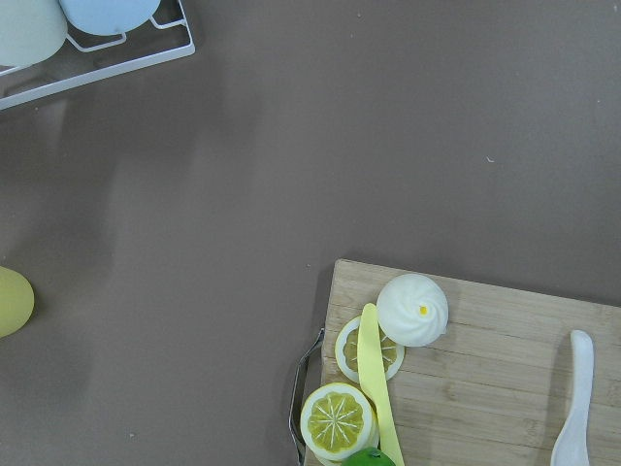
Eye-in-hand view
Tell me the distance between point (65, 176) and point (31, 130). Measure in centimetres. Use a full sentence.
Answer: Measured in 3D, the distance from point (65, 176) to point (31, 130) is 5.5 centimetres.
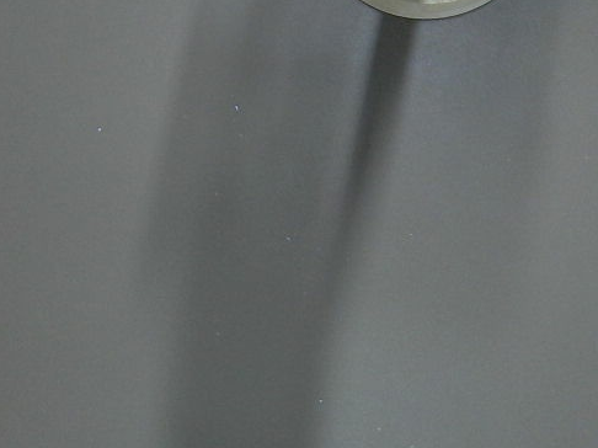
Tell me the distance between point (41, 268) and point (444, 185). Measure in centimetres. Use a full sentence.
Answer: Measured in 3D, the distance from point (41, 268) to point (444, 185) is 26.7 centimetres.
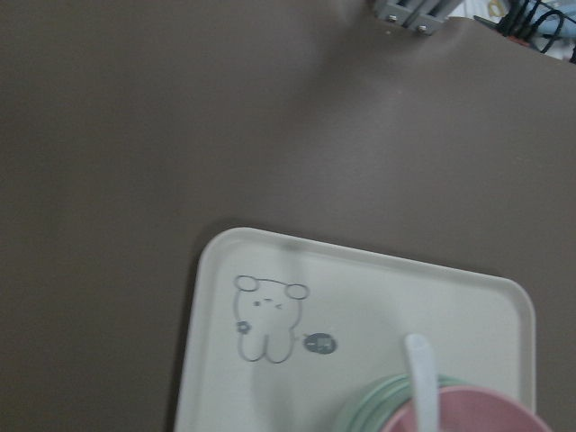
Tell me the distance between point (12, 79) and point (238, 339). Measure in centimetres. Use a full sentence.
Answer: Measured in 3D, the distance from point (12, 79) to point (238, 339) is 25.1 centimetres.
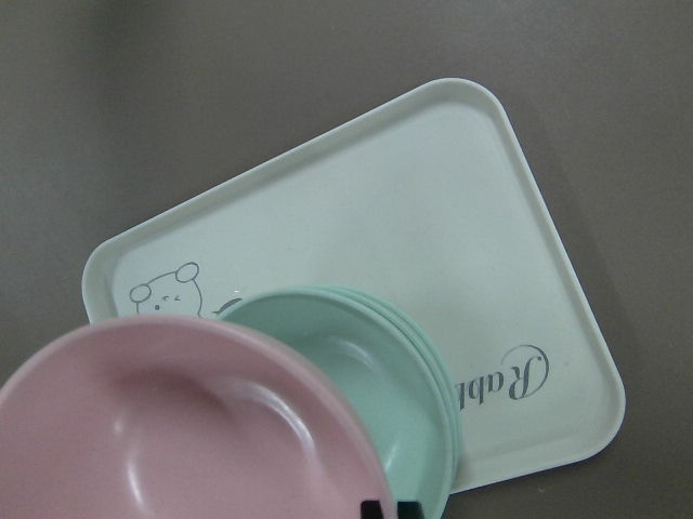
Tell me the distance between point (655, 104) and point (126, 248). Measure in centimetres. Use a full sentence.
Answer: Measured in 3D, the distance from point (655, 104) to point (126, 248) is 34.2 centimetres.
